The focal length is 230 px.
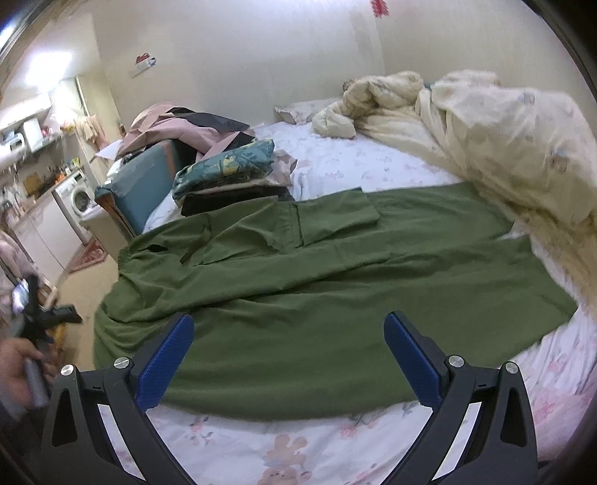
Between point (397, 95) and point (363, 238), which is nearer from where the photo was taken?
point (363, 238)

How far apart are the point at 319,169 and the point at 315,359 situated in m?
0.549

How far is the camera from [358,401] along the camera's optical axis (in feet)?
0.657

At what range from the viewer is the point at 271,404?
21.5 centimetres

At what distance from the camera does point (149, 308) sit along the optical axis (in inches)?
13.90

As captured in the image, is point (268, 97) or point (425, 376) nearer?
point (425, 376)

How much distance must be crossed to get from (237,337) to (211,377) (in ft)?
0.226

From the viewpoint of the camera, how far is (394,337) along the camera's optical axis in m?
0.095

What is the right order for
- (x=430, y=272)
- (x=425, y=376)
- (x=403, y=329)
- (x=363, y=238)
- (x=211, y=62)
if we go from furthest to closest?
(x=211, y=62)
(x=363, y=238)
(x=430, y=272)
(x=403, y=329)
(x=425, y=376)

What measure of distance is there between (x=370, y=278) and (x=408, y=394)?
0.602 feet

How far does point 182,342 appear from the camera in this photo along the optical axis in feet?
0.307

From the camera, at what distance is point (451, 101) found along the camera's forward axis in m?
0.448

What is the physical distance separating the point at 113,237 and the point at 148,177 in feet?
1.193

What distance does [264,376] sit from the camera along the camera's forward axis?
0.247 meters

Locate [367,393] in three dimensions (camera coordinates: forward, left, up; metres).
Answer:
(0.204, -0.086, -0.160)

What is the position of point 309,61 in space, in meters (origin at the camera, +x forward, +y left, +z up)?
(1.240, -0.141, 1.331)

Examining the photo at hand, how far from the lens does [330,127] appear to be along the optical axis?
90.5cm
